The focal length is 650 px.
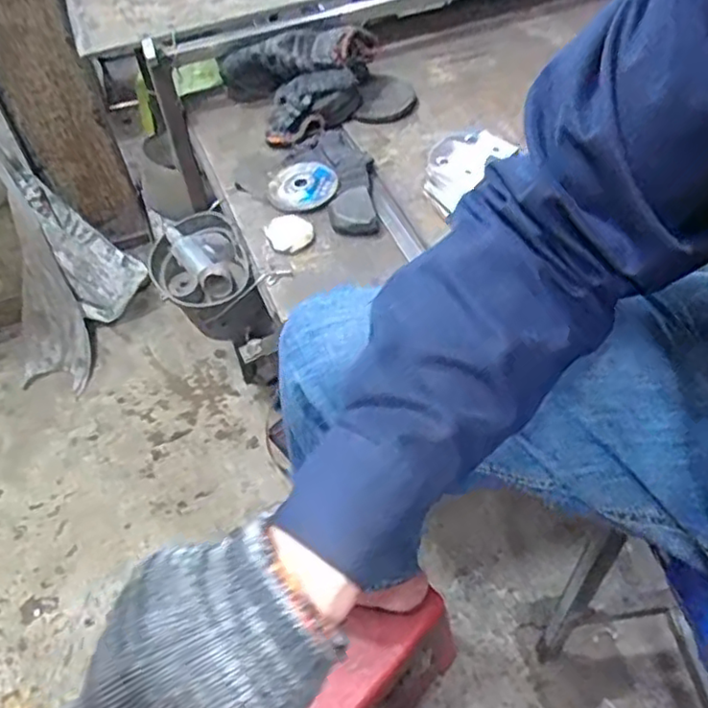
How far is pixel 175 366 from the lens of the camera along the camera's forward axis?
144.5cm

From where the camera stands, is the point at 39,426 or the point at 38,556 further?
the point at 39,426

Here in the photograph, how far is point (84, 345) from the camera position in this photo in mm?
1469

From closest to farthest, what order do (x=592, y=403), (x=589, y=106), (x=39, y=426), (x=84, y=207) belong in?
(x=589, y=106)
(x=592, y=403)
(x=39, y=426)
(x=84, y=207)

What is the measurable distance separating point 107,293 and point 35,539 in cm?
54.0

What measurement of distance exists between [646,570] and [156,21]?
985 millimetres

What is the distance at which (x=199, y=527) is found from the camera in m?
1.208

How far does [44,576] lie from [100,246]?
69.8 centimetres

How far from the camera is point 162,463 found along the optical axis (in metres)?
1.296

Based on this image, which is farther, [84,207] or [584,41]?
[84,207]

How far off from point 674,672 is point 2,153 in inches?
60.97

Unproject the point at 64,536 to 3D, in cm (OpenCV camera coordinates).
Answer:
(-53.3, 33.7, 120.1)

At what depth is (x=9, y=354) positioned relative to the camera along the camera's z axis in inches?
59.77

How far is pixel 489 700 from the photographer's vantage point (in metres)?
1.001

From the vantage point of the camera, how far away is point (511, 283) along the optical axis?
364 mm

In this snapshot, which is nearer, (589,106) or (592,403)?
(589,106)

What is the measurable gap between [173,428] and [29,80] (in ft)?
2.878

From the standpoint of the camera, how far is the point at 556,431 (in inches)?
16.86

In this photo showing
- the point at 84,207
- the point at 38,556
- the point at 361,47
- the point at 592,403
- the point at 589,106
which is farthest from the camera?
the point at 84,207

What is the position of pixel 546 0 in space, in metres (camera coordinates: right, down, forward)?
(0.296, -0.544, 1.003)

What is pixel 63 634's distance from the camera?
109.8 cm

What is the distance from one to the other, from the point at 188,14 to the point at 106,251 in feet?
2.262

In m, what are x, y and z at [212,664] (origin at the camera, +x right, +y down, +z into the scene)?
(-0.060, 0.132, 0.276)
